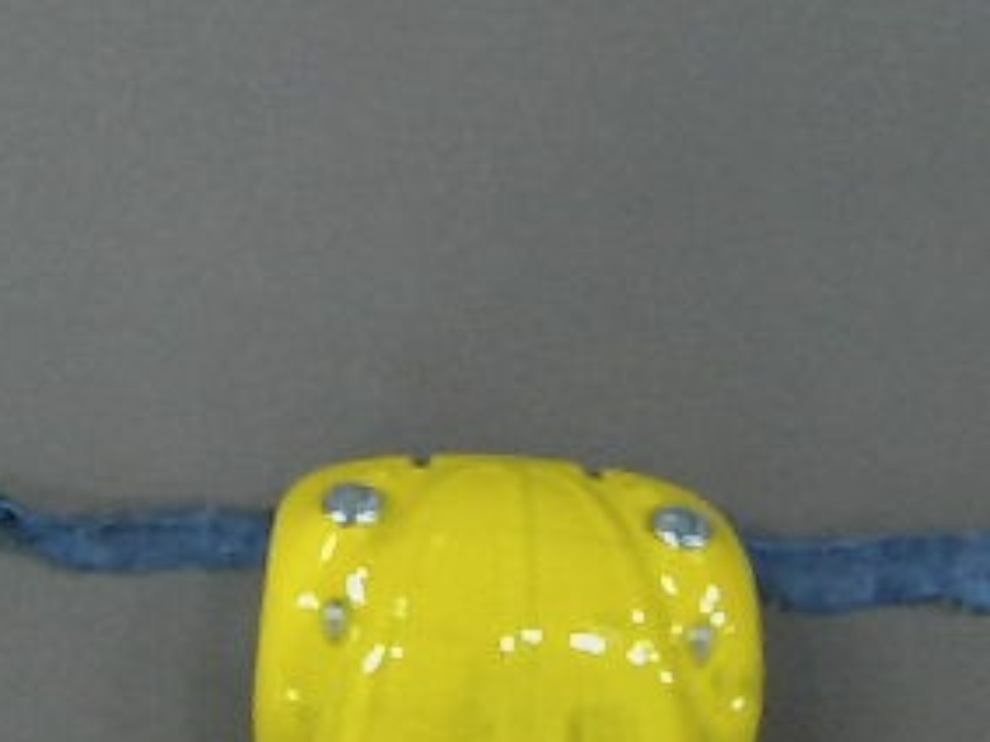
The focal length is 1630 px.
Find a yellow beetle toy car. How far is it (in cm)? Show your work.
Pixel: (508, 645)
Opposite edges: (257, 715), (757, 715)
Span in pixels = 757 − 257 = 500 px
True span ≈ 4.5 cm
Depth = focal length × true span ÷ span in pixels = 1630 × 4.5 ÷ 500 = 14.7 cm
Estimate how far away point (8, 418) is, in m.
0.177
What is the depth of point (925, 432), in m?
0.177
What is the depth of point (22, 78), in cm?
18.1
